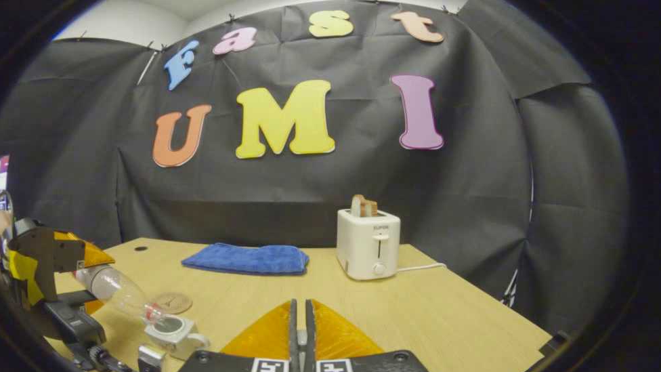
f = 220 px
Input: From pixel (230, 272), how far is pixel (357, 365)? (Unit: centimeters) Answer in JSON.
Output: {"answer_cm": 55.7}
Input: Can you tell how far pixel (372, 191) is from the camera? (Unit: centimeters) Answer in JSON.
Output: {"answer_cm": 72.8}
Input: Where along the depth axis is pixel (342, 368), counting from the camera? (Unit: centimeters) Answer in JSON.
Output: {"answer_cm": 5.4}
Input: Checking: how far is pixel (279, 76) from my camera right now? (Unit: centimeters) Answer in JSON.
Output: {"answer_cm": 78.4}
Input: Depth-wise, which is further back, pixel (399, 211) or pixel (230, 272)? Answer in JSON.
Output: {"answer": "pixel (399, 211)"}
